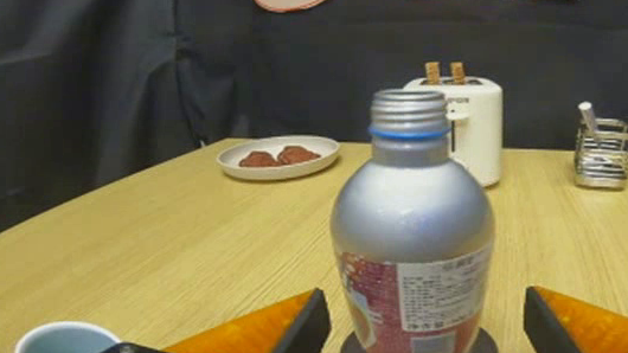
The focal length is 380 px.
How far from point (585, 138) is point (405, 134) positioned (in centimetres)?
43.6

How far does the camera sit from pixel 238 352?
10.8 cm

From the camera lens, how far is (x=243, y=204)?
551 millimetres

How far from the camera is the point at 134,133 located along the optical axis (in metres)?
1.02

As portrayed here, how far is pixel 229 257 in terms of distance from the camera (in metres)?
0.40

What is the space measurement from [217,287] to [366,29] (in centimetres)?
69.9

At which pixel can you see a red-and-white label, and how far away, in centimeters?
(417, 314), 15.9 centimeters

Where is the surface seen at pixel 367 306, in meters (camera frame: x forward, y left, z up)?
(0.170, -0.022, -0.071)

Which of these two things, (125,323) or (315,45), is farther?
(315,45)

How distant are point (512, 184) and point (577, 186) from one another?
3.89 inches

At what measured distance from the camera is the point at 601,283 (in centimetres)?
24.9

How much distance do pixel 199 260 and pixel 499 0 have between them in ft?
2.43

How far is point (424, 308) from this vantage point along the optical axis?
15.7cm

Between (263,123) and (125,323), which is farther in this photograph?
(263,123)

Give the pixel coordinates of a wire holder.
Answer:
(604, 153)

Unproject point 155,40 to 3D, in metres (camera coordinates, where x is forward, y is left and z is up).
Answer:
(0.998, 0.500, 0.437)

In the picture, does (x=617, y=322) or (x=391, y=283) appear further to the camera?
(x=391, y=283)

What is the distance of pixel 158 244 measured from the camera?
1.438 ft

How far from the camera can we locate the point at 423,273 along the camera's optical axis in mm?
148

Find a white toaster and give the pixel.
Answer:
(475,128)
